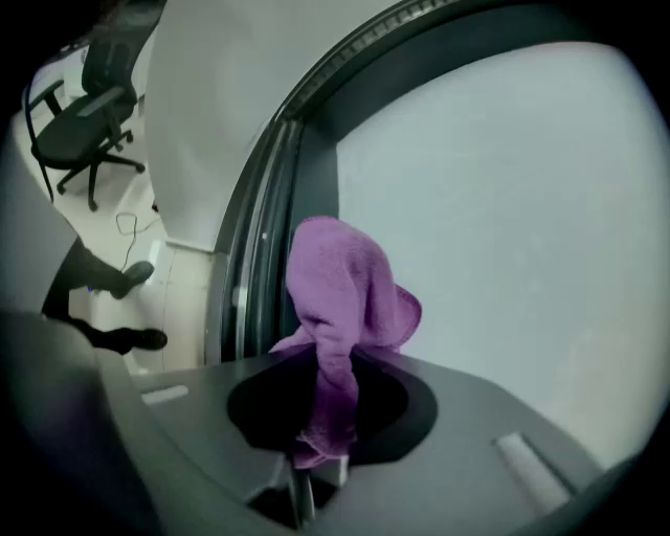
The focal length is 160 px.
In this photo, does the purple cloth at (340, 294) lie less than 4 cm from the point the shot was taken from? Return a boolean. False
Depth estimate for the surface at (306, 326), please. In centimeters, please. 9.6 cm.
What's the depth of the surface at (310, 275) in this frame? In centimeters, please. 9.7 cm.
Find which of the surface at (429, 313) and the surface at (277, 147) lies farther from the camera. The surface at (277, 147).
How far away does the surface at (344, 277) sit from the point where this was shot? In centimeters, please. 9.7 cm.
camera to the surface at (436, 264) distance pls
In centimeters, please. 9.0 cm.
